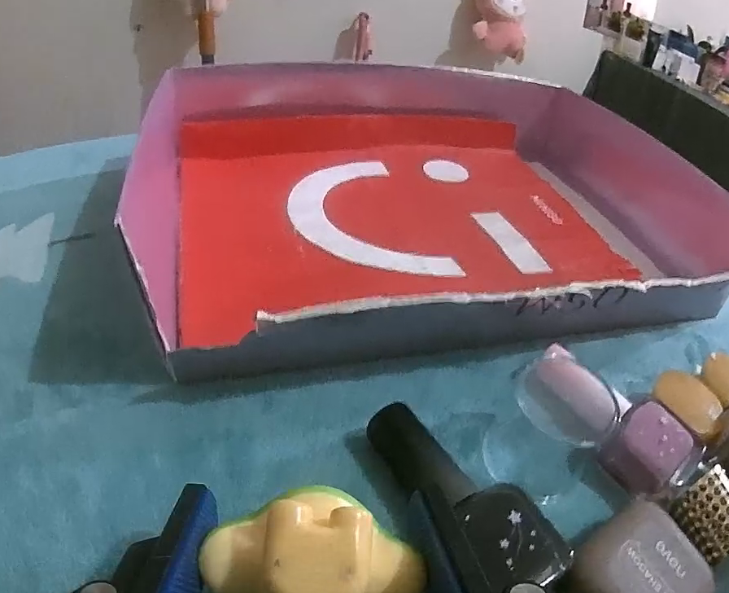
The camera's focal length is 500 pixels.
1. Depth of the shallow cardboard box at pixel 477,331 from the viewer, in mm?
I'd say 190 millimeters.
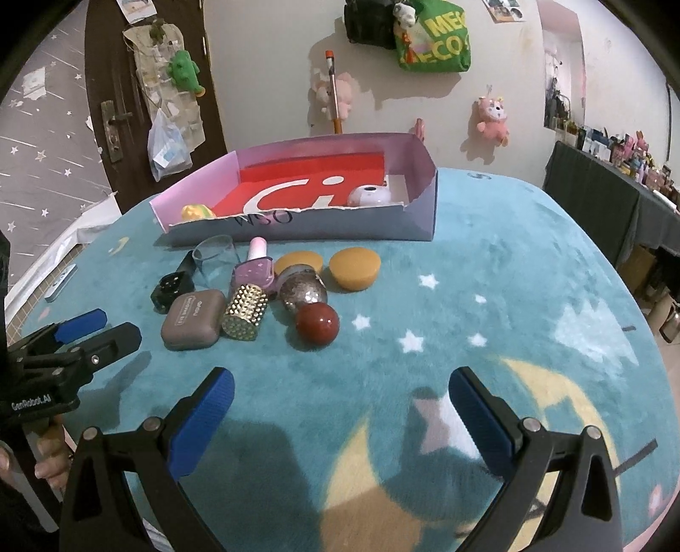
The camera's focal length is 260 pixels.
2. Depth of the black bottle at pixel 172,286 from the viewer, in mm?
I'd say 188 millimeters.
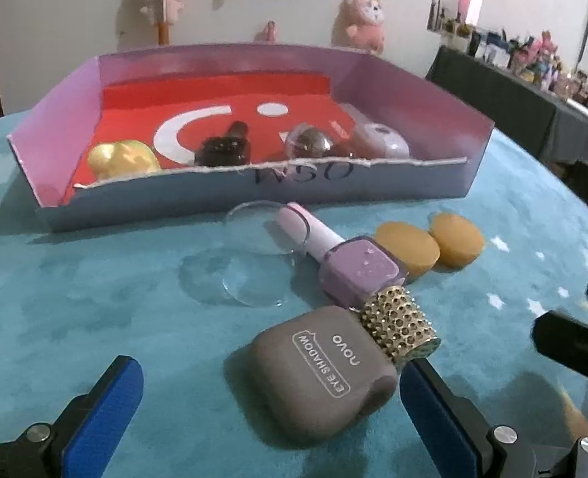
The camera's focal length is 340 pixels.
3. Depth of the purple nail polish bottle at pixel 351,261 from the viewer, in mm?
I'd say 161 millimeters.
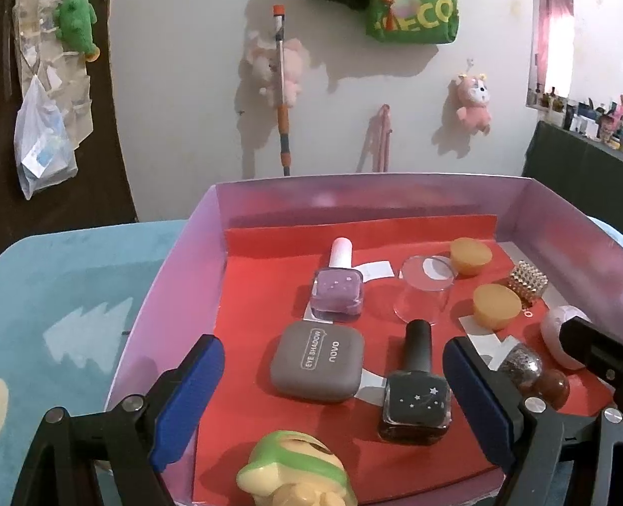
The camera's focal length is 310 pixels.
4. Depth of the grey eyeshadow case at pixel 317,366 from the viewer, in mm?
I'd say 154 millimeters.
